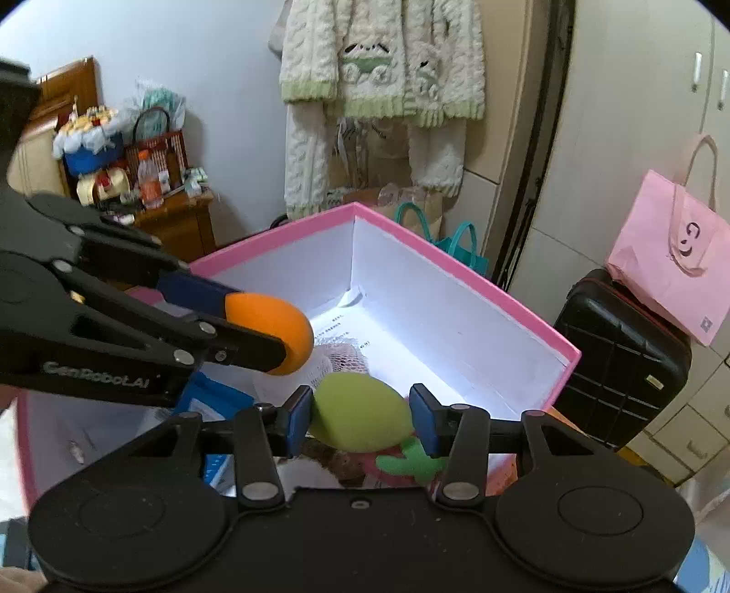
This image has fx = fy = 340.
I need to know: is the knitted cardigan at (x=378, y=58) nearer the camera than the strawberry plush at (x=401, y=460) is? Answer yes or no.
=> No.
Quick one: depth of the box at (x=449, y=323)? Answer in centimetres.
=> 24.5 cm, roughly.
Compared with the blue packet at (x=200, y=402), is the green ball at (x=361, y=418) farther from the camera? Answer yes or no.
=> No.
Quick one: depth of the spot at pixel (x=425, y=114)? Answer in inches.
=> 30.7 in from the camera.
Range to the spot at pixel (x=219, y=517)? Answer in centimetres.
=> 4.7 cm, roughly.
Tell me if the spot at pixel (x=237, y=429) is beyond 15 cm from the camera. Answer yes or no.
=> No.
